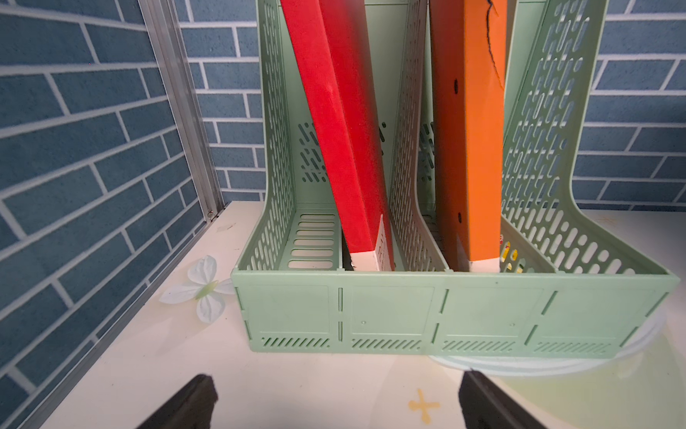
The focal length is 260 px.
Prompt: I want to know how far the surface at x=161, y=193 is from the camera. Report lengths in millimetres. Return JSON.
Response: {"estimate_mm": 388}

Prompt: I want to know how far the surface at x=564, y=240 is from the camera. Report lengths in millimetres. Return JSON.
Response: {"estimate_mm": 277}

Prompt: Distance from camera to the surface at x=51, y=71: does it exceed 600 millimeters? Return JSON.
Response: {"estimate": false}

